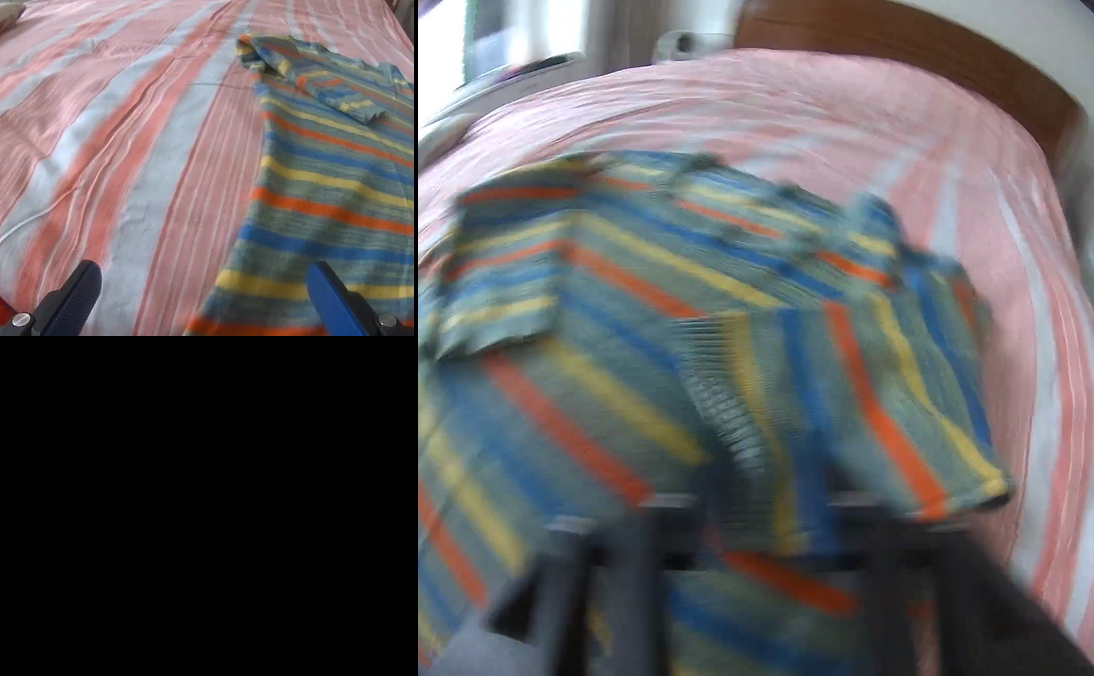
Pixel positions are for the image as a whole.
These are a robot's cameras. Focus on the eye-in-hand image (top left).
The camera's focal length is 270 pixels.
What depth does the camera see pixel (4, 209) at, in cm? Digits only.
14

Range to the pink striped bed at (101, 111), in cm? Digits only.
21

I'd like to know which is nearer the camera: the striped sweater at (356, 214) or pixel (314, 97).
striped sweater at (356, 214)

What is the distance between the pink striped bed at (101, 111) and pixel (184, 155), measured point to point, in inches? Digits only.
3

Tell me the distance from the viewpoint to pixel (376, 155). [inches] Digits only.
8

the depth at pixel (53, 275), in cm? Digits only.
13

